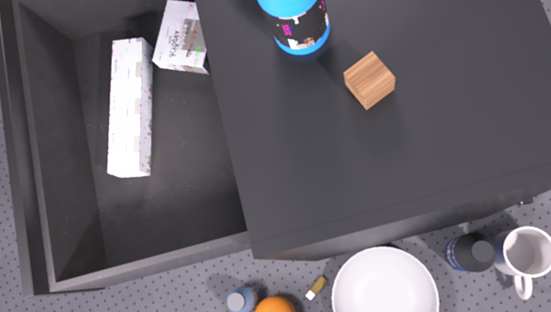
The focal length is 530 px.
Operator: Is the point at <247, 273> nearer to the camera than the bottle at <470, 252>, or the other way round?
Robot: The bottle at <470, 252> is nearer.
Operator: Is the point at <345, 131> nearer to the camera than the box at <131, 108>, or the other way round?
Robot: The point at <345, 131> is nearer.
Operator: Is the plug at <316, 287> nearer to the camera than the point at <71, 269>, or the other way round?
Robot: The point at <71, 269> is nearer.
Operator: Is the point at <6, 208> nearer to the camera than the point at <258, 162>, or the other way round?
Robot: The point at <258, 162> is nearer.
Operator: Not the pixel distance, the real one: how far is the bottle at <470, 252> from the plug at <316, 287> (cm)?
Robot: I'd say 30.6 cm.
